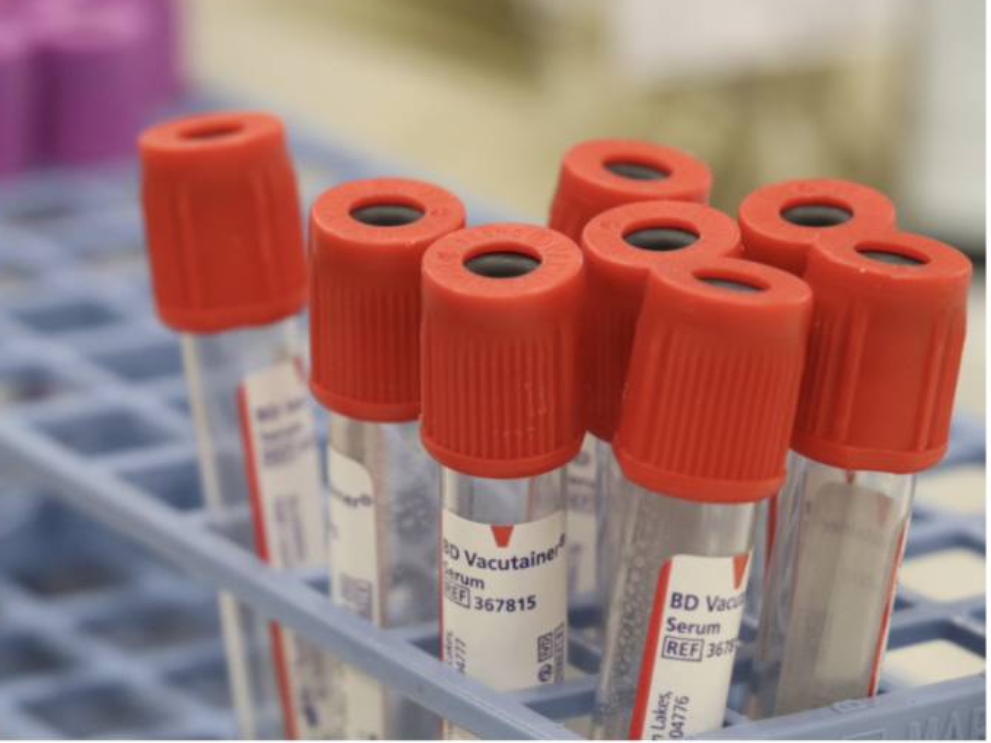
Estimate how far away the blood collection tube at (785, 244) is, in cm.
40.6
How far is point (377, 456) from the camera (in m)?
0.414
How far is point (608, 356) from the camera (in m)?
0.401
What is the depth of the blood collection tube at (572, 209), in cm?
42.5
